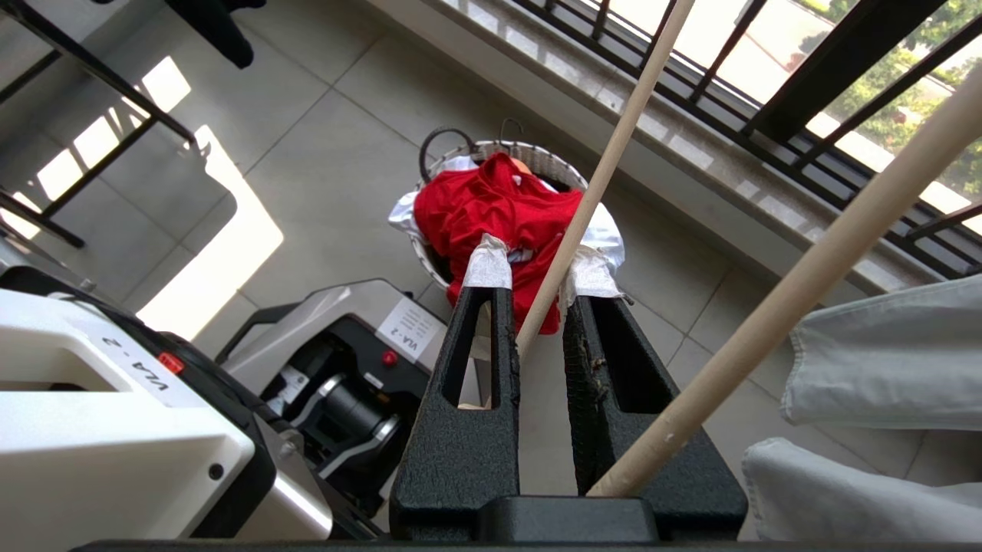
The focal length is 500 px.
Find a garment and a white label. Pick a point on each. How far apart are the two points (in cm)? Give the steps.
Garment: at (492, 200), depth ≈ 92.9 cm
White label: at (410, 326), depth ≈ 99.7 cm
Offset in the image plane ≈ 29.2 cm
Depth offset = 99.7 - 92.9 = 6.8 cm
Total distance = √(offset in the image plane² + depth offset²) = √(29.2² + 6.8²) = 30.0 cm
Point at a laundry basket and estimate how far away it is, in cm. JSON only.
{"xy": [547, 165], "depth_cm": 101.1}
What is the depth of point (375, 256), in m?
1.295
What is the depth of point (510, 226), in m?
0.895
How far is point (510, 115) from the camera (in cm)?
136.0
